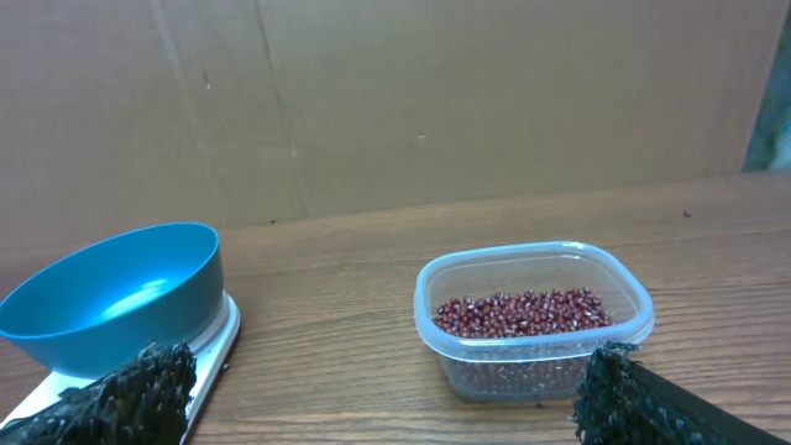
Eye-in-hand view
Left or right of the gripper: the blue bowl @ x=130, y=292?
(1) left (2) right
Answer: (1) left
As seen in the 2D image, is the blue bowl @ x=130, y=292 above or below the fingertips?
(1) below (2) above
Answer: (2) above
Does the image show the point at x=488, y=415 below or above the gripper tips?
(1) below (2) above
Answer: (1) below
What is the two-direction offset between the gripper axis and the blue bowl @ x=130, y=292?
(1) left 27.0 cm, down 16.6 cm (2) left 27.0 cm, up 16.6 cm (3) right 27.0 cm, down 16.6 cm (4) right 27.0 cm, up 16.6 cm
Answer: (1) left 27.0 cm, down 16.6 cm
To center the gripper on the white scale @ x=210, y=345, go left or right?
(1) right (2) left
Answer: (2) left
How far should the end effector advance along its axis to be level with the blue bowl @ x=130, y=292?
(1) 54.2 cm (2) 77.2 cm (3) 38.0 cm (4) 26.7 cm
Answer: (4) 26.7 cm
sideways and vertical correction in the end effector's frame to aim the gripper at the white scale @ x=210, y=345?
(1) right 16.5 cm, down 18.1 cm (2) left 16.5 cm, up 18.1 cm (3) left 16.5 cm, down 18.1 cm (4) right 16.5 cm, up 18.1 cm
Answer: (3) left 16.5 cm, down 18.1 cm
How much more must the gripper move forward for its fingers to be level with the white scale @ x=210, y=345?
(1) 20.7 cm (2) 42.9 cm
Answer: (1) 20.7 cm
